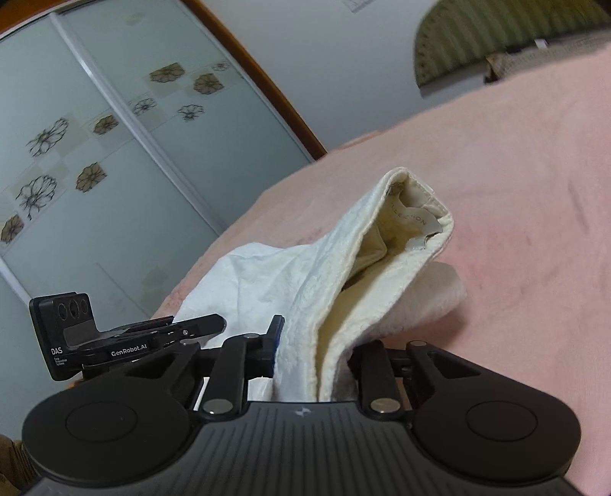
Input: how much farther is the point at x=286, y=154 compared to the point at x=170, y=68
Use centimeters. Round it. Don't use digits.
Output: forty-eight centimetres
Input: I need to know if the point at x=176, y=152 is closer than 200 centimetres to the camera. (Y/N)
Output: Y
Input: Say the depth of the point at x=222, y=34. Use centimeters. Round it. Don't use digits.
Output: one hundred thirty-five centimetres
